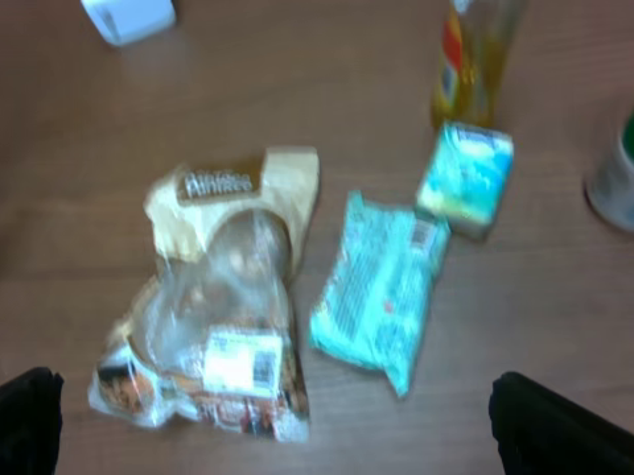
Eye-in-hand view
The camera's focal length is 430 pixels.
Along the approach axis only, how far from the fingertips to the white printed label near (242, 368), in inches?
Approximately 5.7 in
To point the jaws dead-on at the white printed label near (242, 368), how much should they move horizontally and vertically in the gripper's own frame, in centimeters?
3.0 cm to the left, 12.3 cm down
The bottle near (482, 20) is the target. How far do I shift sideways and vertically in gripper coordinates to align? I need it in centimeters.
11.5 cm to the right, 8.3 cm up
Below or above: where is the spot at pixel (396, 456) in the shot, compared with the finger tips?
Below
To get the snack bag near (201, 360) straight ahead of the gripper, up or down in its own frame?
Down
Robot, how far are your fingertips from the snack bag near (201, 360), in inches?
Approximately 8.0 in
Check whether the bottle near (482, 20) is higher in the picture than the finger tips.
Yes
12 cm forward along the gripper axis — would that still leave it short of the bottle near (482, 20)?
Yes
